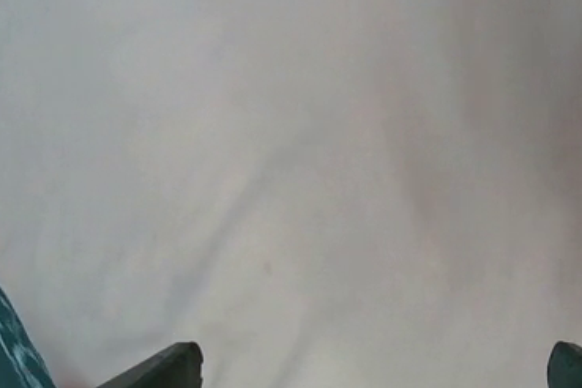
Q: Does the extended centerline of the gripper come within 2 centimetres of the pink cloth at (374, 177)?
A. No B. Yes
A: A
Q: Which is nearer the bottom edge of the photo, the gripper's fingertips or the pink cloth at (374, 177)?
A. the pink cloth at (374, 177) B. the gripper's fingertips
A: B
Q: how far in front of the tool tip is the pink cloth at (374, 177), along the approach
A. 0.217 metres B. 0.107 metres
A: B
